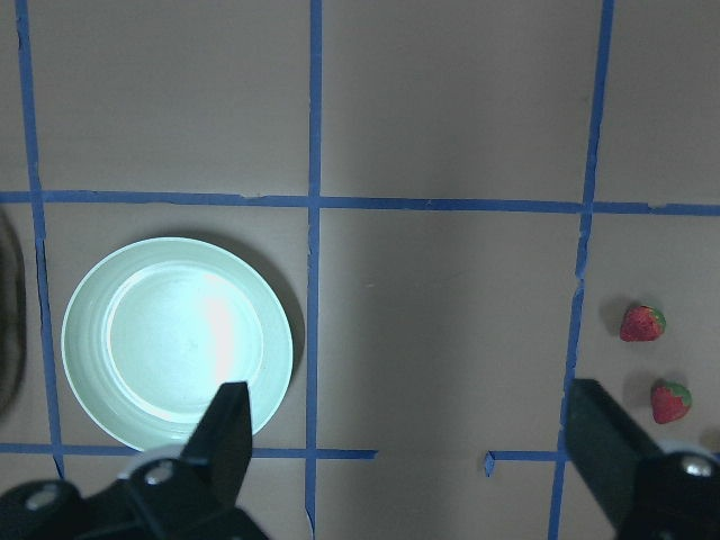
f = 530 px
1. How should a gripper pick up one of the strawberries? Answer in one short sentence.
Grip it gently so the soft fruit isn't crushed.
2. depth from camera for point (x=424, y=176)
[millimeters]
450
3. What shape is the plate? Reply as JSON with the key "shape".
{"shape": "round"}
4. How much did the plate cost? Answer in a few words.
Can't tell from the photo.
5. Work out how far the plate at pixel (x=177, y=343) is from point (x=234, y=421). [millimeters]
368
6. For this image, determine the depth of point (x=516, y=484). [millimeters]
504
